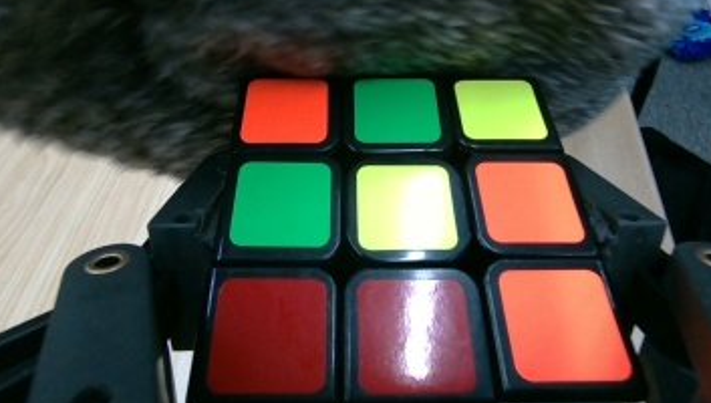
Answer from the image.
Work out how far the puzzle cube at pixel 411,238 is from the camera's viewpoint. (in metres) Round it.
Roughly 0.07 m.
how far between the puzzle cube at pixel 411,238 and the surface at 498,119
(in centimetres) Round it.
That's roughly 3 cm.
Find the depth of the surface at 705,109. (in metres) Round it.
Approximately 1.12 m.
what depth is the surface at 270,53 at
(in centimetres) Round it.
That's 9 cm.
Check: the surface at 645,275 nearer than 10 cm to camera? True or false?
true
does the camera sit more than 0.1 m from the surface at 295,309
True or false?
false
